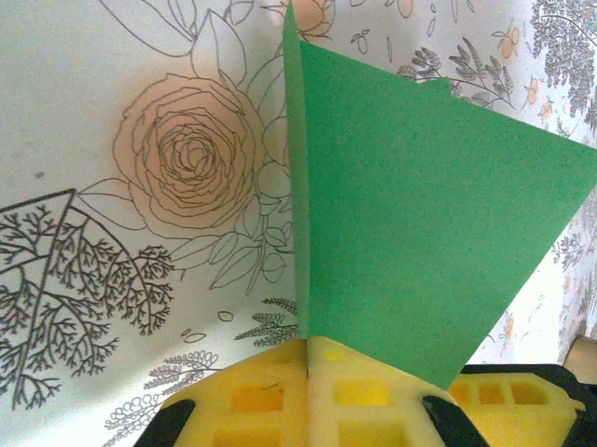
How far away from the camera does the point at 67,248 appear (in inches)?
3.05

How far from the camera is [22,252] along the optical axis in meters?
0.073

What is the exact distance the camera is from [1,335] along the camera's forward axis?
0.239ft

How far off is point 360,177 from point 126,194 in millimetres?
62

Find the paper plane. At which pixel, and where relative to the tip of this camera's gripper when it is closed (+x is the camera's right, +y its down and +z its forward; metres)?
(410, 223), offset (0.030, -0.034, 0.013)

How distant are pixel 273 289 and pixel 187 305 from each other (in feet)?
0.094

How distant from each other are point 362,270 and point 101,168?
0.076 metres

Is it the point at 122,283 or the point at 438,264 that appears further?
the point at 438,264

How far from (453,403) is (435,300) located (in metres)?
0.054

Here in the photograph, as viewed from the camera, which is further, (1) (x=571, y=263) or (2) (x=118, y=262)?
(1) (x=571, y=263)

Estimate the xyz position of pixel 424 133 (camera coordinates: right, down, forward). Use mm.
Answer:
(34, -25, 100)

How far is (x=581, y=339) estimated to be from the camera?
1.406ft

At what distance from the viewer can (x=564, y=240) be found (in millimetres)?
321

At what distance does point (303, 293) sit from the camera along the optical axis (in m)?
0.116

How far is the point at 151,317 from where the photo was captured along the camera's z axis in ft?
0.302

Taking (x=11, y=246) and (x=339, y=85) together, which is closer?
(x=11, y=246)

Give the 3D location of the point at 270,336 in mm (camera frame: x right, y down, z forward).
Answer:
(-10, 37, 119)

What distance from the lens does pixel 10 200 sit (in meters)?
0.070
